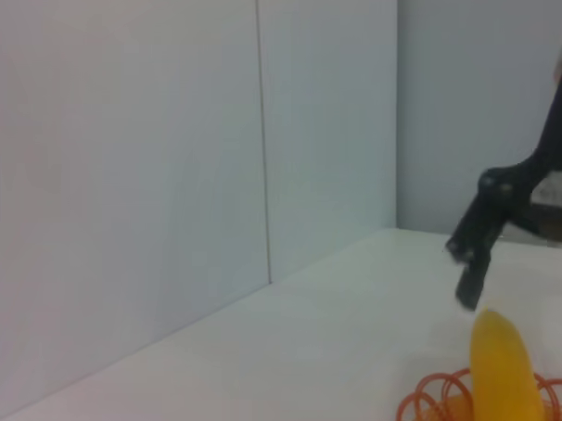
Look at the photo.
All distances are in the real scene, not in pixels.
Operator: Length of the straight line joining the spot at column 300, row 3 and the spot at column 355, row 15?
Robot: ~5.4 inches.
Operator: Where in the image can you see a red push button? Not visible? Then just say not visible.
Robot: not visible
Operator: Give a pixel on a pale wall, and its distance along the optical axis in inches. Not visible? Then just say not visible.
Robot: column 170, row 124, 21.0 inches
